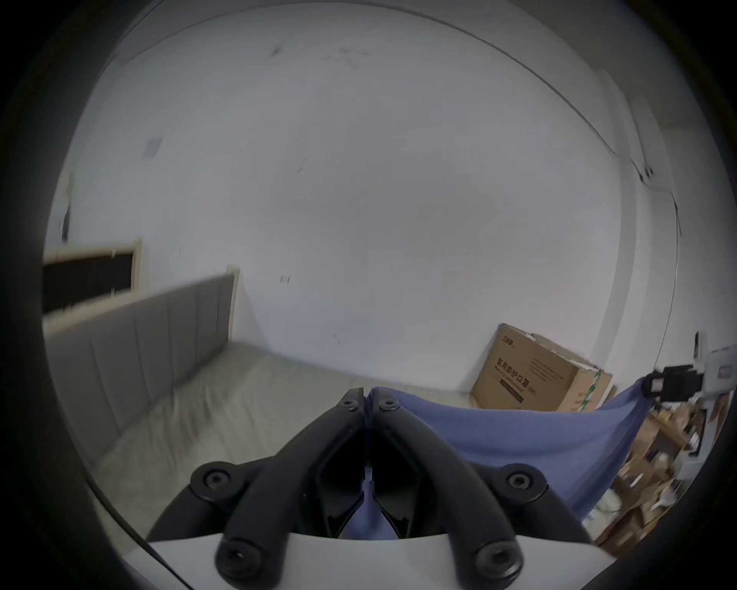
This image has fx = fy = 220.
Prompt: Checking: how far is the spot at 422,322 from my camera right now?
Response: 110.2 centimetres from the camera.

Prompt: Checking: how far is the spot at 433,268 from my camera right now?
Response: 105.2 centimetres from the camera.

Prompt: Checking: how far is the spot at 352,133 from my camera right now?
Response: 90.4 centimetres from the camera.

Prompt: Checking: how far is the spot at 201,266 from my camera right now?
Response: 99.3 centimetres from the camera.

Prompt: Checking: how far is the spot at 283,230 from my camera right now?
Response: 98.6 centimetres from the camera.

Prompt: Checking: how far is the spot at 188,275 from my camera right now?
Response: 99.5 centimetres from the camera.

